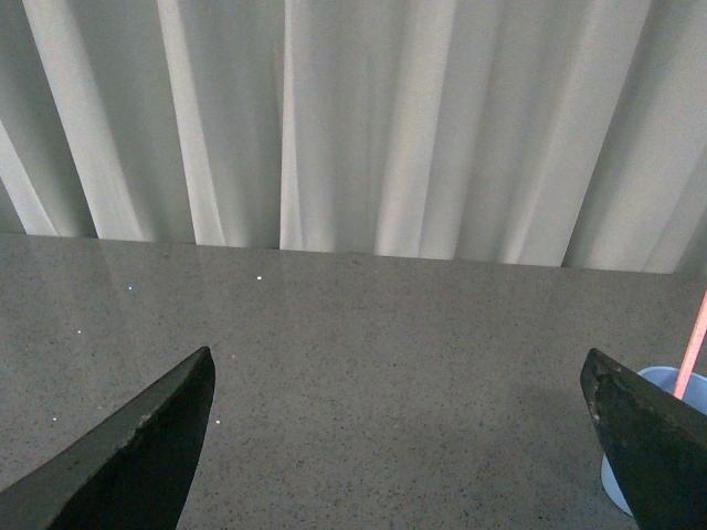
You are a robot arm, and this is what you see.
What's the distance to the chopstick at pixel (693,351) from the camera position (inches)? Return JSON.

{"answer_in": 11.7}

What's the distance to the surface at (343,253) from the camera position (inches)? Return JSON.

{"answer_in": 27.3}

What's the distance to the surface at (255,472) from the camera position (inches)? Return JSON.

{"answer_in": 14.4}

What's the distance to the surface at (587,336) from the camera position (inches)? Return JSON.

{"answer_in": 20.8}

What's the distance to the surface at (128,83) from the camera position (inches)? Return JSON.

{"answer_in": 22.8}

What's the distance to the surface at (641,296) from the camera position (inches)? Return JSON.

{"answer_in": 23.8}

